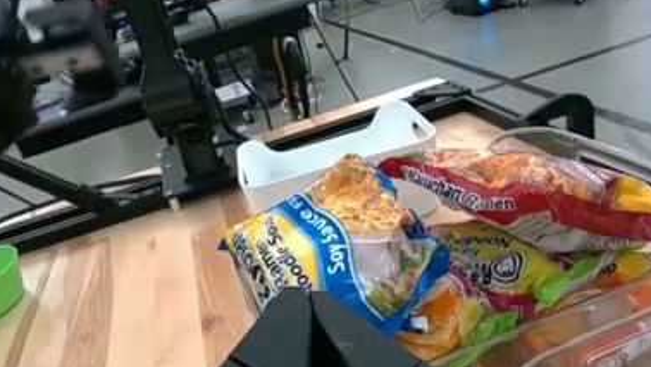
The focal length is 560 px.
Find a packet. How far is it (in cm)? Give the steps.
Pixel: (569, 205)
Edges: (523, 239), (544, 155)
Apparent size = sqrt((544 - 523)^2 + (239 - 155)^2) = 87 px
Physical size: about 4.4 cm
Distance = focal length * physical size / apparent size = 560 * 4.4 / 87 = 28.3 cm
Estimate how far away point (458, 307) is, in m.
0.294
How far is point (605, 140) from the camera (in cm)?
240.7
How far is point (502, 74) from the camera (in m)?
3.399
